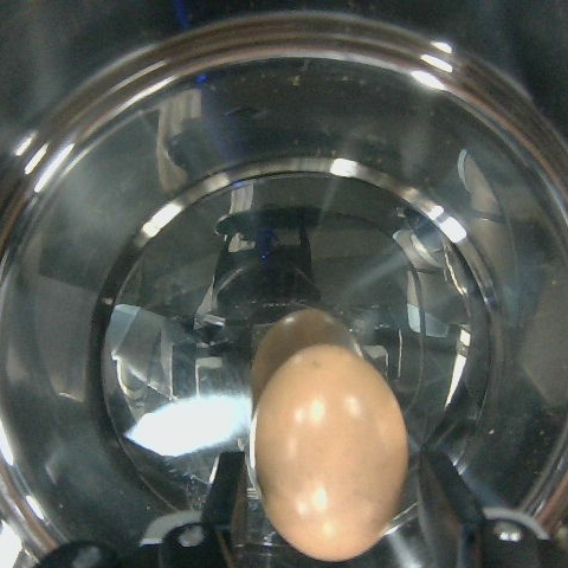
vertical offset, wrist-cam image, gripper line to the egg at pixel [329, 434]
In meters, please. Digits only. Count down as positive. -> -0.024
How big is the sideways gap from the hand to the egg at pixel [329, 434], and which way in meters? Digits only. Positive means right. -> -0.003
